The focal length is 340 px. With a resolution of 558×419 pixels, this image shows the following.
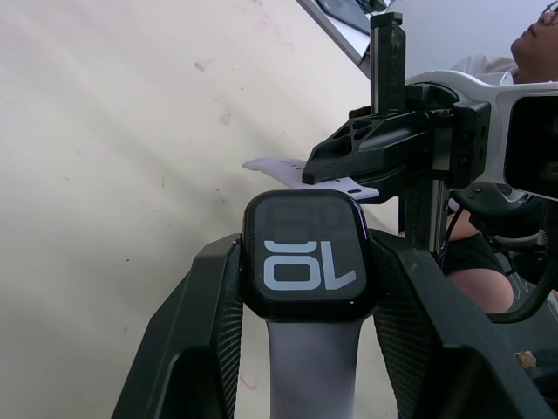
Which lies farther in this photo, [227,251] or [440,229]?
[440,229]

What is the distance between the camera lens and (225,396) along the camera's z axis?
6.5cm

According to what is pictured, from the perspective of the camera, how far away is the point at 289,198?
100 mm

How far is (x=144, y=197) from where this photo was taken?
0.617 ft

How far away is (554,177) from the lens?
145 mm

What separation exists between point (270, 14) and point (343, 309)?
423 mm

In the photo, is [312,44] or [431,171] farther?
[312,44]

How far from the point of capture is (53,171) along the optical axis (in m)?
0.164

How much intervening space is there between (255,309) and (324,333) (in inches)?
0.71

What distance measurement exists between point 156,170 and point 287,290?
0.480ft

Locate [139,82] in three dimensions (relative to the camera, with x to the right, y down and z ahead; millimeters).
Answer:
(-92, -84, 226)

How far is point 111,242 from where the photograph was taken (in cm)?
16.5

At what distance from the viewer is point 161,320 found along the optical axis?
64mm

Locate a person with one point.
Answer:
(535, 34)

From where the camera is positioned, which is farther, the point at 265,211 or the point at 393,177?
the point at 393,177

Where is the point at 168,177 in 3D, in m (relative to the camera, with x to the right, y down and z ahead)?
(-0.065, -0.019, 0.205)

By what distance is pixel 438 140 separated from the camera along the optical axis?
0.474 feet

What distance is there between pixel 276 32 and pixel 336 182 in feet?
1.149
